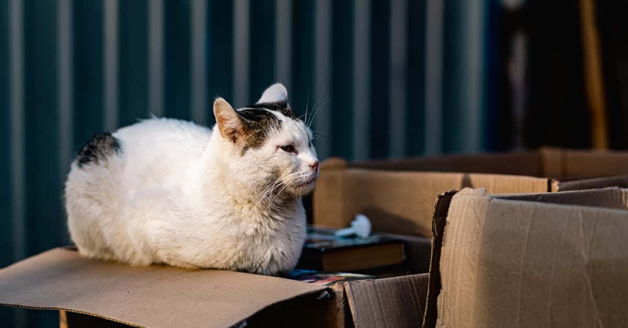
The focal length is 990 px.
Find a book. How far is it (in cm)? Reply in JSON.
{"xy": [349, 252], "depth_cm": 134.9}
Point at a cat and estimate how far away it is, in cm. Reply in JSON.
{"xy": [197, 189], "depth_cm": 127.1}
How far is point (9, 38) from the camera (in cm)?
167.2
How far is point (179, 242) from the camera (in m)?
1.253
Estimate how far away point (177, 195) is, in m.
1.286
